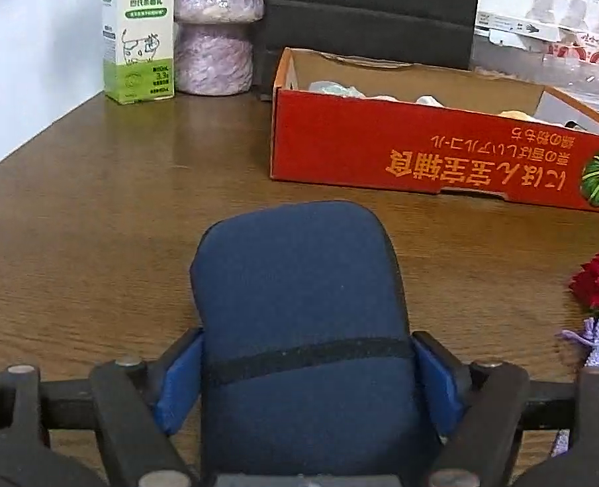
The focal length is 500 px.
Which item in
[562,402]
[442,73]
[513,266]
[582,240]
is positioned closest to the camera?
[562,402]

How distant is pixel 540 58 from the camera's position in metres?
0.559

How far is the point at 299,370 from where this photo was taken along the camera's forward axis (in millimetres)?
131

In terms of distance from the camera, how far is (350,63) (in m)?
0.537

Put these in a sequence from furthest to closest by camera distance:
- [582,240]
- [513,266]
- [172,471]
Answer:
[582,240], [513,266], [172,471]

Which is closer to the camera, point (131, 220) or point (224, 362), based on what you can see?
point (224, 362)

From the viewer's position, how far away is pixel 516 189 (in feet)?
1.215

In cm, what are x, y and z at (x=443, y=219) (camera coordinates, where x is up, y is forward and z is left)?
(1.6, 34.0, -10.2)

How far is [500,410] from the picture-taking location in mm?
82

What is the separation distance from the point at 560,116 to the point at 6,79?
82.1 centimetres

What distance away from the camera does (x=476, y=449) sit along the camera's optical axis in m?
0.069

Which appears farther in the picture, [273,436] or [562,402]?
[273,436]

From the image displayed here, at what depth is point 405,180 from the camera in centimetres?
36.9

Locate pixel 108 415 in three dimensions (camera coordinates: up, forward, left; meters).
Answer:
(-0.030, 0.079, 0.034)

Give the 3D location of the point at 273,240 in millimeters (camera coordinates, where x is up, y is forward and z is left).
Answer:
(1, 161, 9)

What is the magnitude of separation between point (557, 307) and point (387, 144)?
0.170 metres

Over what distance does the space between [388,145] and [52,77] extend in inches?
23.56

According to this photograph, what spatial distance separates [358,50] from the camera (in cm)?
56.1

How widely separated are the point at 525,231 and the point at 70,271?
30.3cm

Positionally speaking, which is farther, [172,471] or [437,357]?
[437,357]

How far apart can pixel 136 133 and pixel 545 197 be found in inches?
14.78

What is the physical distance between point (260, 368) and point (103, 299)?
0.133 metres

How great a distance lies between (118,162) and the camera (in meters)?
0.387
